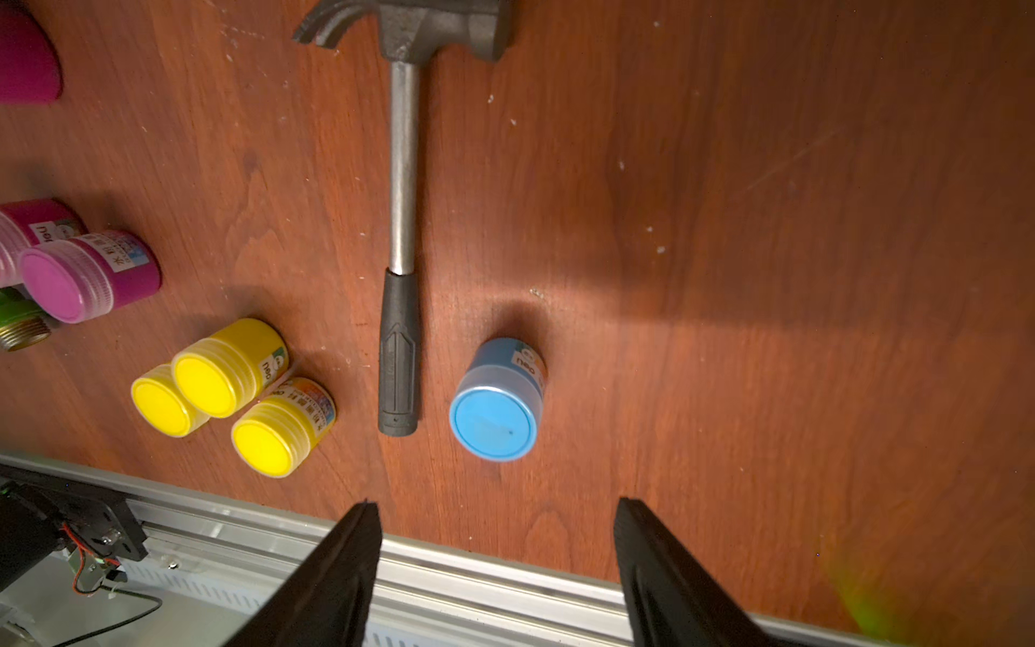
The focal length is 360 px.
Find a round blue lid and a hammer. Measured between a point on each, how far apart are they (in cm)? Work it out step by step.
Round blue lid: pixel (490, 419), depth ≈ 12.9 cm
Hammer: pixel (422, 25), depth ≈ 10.0 cm
Gap in the image plane ≈ 11.0 cm
Depth gap = 12.9 − 10.0 = 2.9 cm
Distance = √(gap in the image plane² + depth gap²) = √(11.0² + 2.9²) = 11.4 cm
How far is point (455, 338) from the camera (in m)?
0.156
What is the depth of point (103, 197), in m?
0.169
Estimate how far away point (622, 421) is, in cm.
15.5
